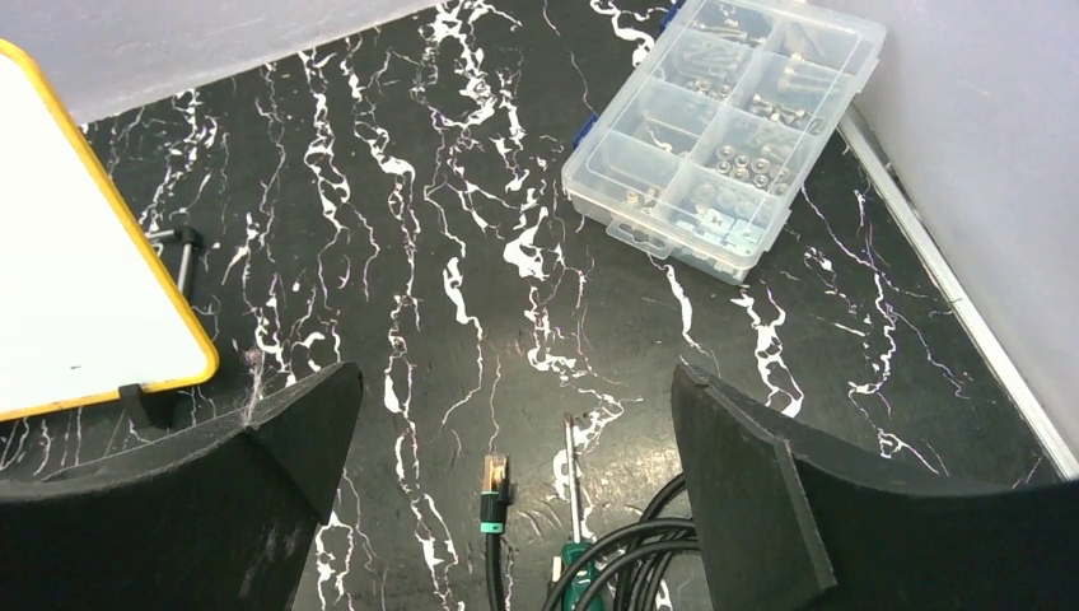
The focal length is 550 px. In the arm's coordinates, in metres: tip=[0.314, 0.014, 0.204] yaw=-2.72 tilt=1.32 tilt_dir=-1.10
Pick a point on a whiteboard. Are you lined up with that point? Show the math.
Whiteboard: pixel (102, 331)
Spot straight below the gripper: (589, 481)
Gap right in the picture ≈ -0.294 m
Gap up in the picture ≈ 0.091 m
Picture right, in the arm's axes = (cos(yaw), sin(yaw)) = (cos(-2.72), sin(-2.72)) = (-0.912, -0.409)
Picture up, in the arm's axes = (-sin(yaw), cos(yaw)) = (0.409, -0.912)
Move = gap right × picture right + gap up × picture up = -0.294 × (-0.912, -0.409) + 0.091 × (0.409, -0.912) = (0.305, 0.037) m
New position = tip + move = (0.314, 0.014) + (0.305, 0.037) = (0.619, 0.051) m
Length of the move = √(0.305² + 0.037²) = 0.307 m
Lined up (within 0.02 m)? 0.307 ≥ 0.02, so no
